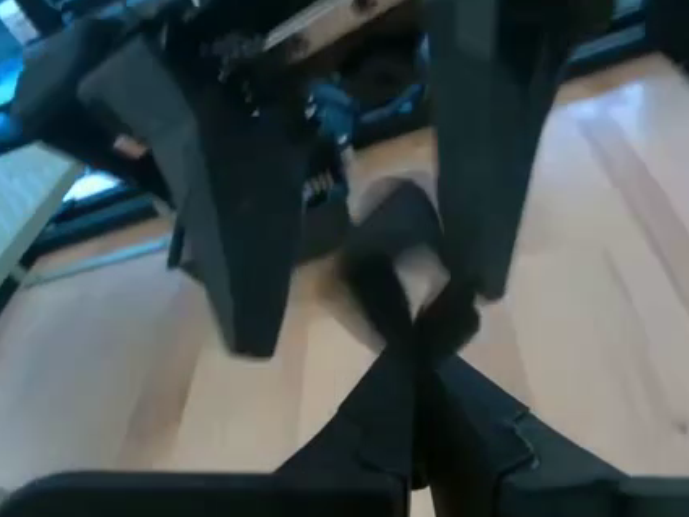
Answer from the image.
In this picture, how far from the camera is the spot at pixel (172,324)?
It's roughly 45.6 cm from the lens.
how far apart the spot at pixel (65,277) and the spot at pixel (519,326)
I get 49.9 cm.
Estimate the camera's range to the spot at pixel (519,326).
Its depth is about 32.0 cm.
